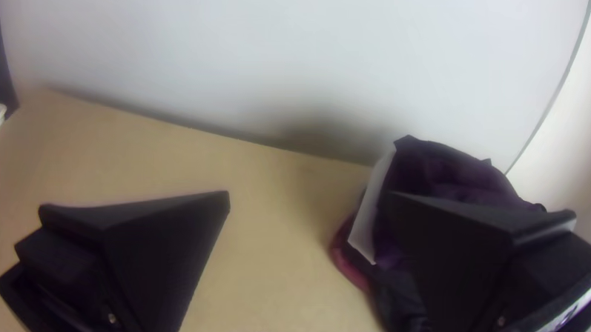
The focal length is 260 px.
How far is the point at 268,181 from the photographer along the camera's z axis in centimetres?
42.7

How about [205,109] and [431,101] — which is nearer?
[431,101]

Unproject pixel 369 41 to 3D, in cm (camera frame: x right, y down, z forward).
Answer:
(13.9, -23.3, 42.4)

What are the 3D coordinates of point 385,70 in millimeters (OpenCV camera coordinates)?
(181, -188, 462)

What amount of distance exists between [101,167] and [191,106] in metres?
0.288

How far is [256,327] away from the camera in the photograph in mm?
260

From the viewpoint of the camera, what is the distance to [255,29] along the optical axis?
439mm

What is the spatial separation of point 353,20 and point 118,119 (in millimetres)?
541

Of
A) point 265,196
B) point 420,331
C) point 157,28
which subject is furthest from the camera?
point 157,28

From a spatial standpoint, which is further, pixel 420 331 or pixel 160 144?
pixel 160 144

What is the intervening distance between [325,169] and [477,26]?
425mm

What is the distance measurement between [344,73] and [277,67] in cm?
13.8

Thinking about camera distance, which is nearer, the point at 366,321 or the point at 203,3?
the point at 366,321

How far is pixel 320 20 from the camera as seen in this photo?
41.0 centimetres

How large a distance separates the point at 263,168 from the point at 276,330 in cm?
27.1

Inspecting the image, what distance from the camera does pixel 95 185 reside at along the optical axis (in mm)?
344

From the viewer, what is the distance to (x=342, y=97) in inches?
20.60

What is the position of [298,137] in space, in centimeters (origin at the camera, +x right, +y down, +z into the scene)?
(0.7, -6.9, 61.7)

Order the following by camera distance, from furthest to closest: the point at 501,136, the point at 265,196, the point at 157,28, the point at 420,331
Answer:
the point at 501,136 > the point at 157,28 > the point at 265,196 > the point at 420,331

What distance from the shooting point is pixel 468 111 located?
19.24 inches

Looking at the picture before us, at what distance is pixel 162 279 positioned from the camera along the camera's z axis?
0.205ft

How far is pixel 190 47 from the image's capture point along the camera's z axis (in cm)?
48.0

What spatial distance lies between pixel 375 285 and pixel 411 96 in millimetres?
391
